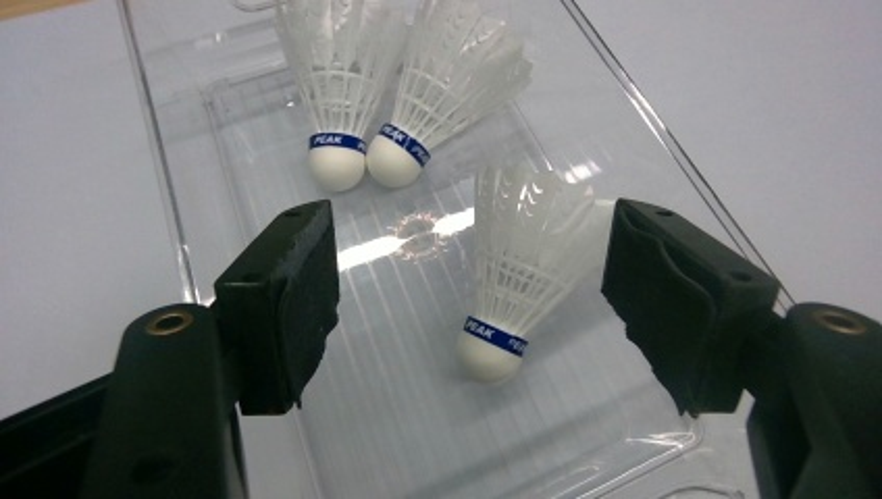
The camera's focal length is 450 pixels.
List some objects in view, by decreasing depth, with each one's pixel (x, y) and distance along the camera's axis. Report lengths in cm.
white shuttlecock: [342, 55]; 19.0 cm
white shuttlecock: [460, 65]; 18.9 cm
clear plastic tray: [390, 410]; 18.0 cm
white shuttlecock: [537, 235]; 15.9 cm

